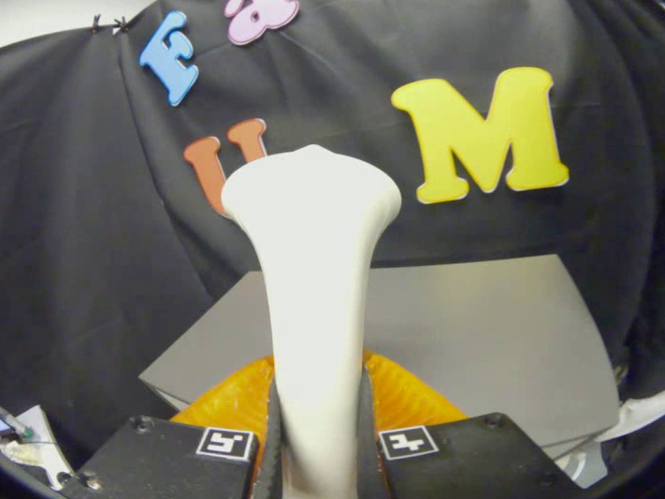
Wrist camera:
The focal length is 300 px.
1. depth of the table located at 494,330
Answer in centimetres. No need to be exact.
28 centimetres
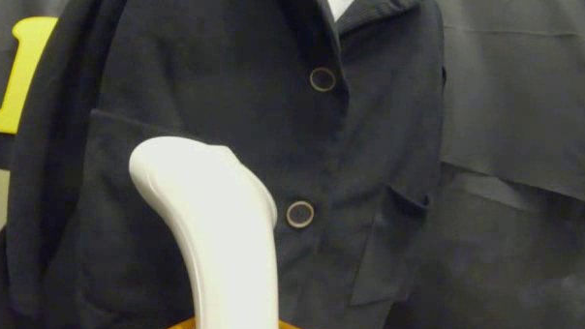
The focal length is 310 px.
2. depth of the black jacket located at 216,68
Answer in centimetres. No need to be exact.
20 centimetres
